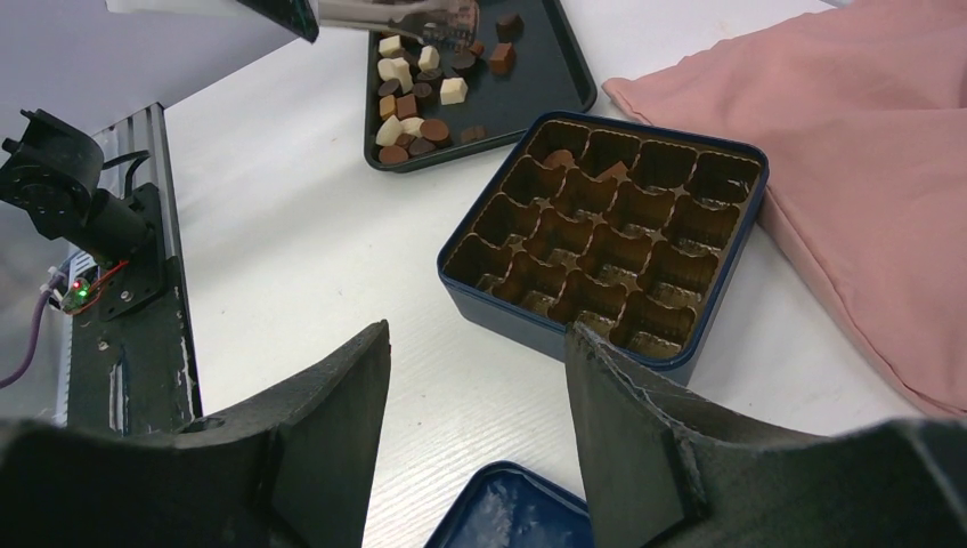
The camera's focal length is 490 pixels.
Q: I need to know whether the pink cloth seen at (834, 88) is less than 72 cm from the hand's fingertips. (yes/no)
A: Yes.
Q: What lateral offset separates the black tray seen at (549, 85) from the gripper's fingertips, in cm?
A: Right 7.4 cm.
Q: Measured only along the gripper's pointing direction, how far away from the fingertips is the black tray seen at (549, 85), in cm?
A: 40.7 cm.
